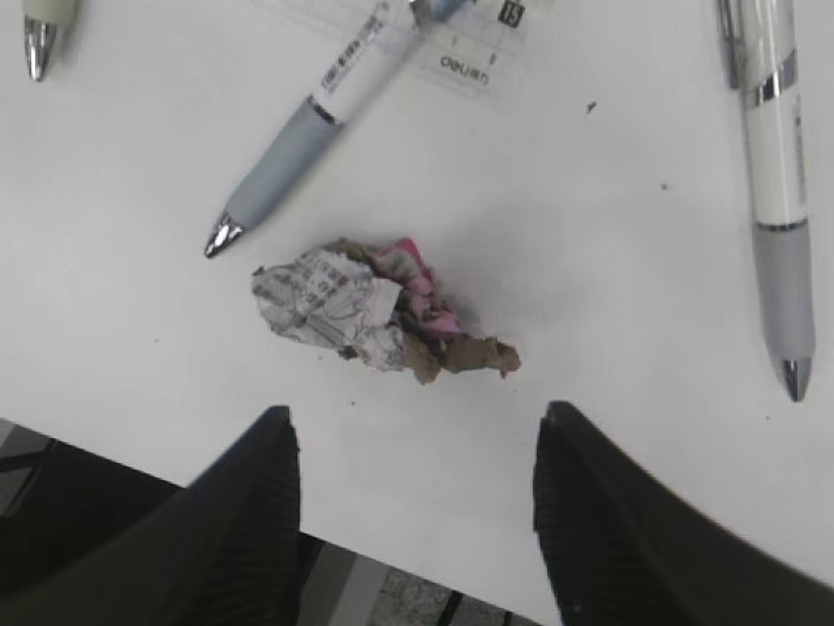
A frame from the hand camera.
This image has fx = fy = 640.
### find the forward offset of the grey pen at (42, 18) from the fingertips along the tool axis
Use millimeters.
~79 millimeters

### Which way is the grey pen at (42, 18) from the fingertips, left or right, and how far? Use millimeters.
left by 92 millimeters

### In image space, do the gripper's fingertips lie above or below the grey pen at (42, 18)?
below

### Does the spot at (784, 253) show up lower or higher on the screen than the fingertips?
higher

